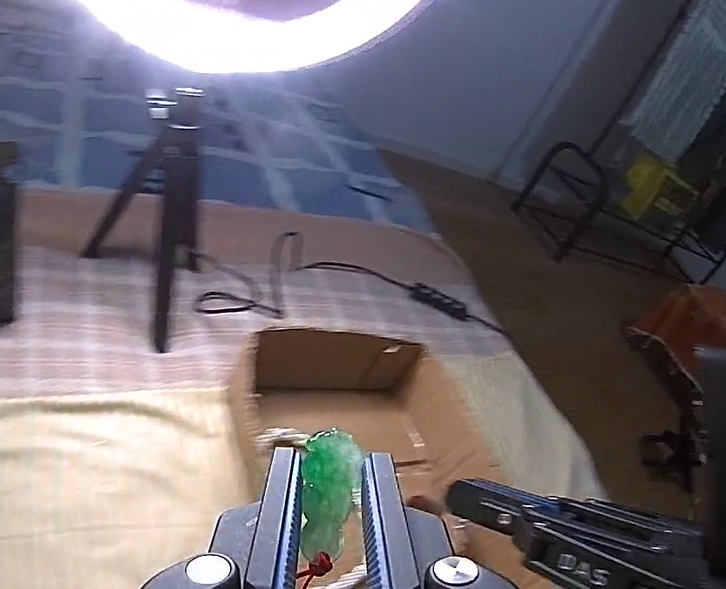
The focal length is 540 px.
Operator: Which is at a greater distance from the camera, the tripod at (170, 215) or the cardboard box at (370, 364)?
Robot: the cardboard box
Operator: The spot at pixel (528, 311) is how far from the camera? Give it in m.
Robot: approximately 1.544 m
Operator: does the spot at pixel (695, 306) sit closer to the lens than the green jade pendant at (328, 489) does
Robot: nope
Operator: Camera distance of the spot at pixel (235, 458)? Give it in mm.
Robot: approximately 359 mm
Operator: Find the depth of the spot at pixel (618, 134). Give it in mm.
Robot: approximately 1812 mm
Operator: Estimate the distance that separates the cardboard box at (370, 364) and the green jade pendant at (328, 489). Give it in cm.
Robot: approximately 33.3 cm
